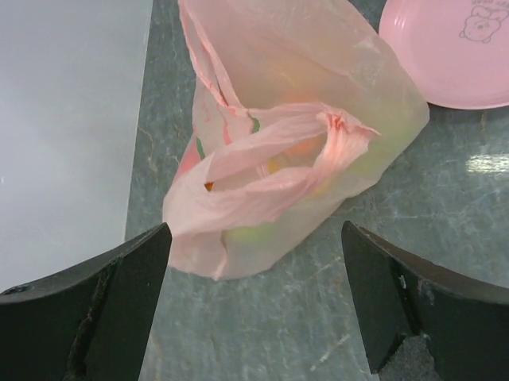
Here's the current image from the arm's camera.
**Question:** To get the pink plate near (449, 43) out of the picture by the longest sideways route, do I slide it right or left?
**Answer:** left

**Question:** To get the pink plate near (449, 43) centred in the shot as soon as possible, should the camera turn right or left?
**Answer:** right

